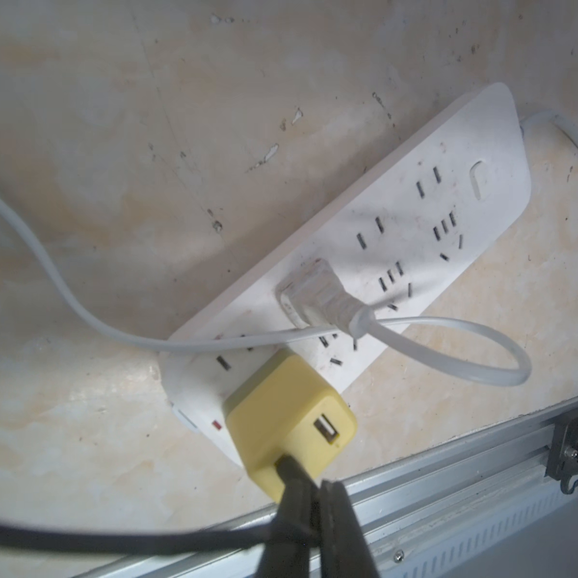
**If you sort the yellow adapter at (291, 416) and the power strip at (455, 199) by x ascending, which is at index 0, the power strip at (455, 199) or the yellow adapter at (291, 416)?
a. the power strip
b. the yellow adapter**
b.

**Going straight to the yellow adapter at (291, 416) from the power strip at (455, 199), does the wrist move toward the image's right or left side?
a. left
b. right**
a.

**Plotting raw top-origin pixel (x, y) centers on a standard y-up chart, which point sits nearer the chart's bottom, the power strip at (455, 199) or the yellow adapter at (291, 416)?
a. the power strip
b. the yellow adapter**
a.

